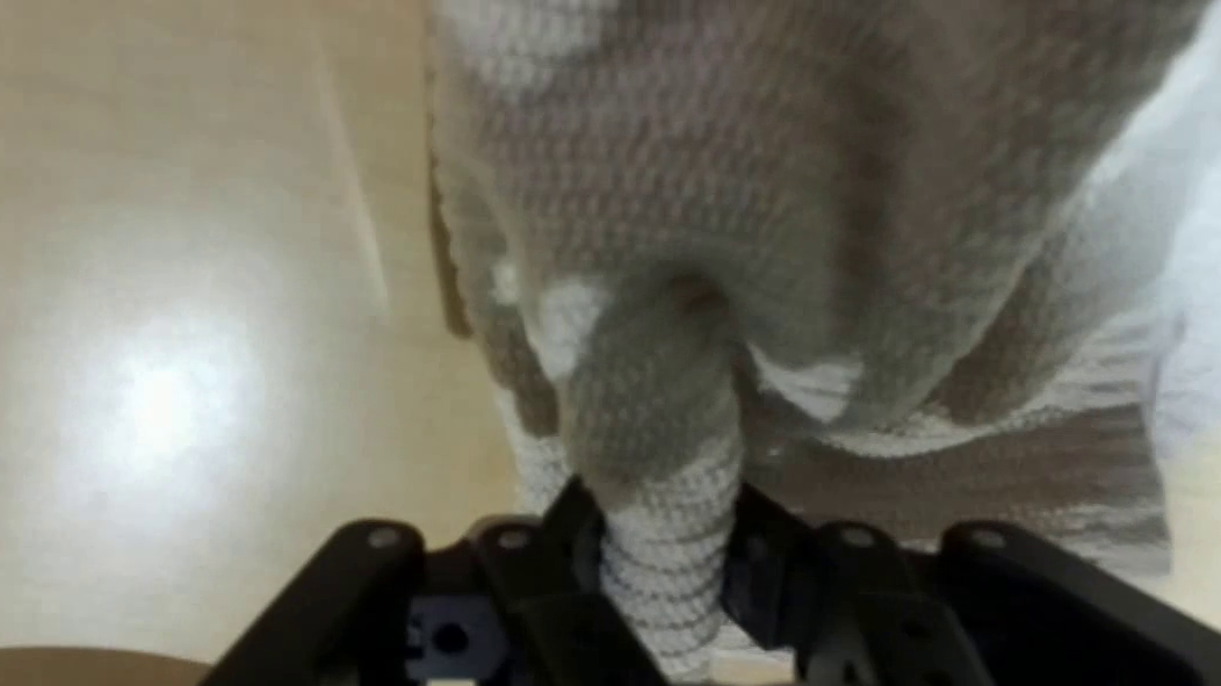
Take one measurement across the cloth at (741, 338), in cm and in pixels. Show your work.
True span ≈ 12.7 cm
Edges: (479, 338), (1172, 338)
Span in the image = 1172 − 479 = 693 px
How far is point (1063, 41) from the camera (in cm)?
10.1
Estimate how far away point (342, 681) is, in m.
0.10
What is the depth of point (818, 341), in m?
0.13
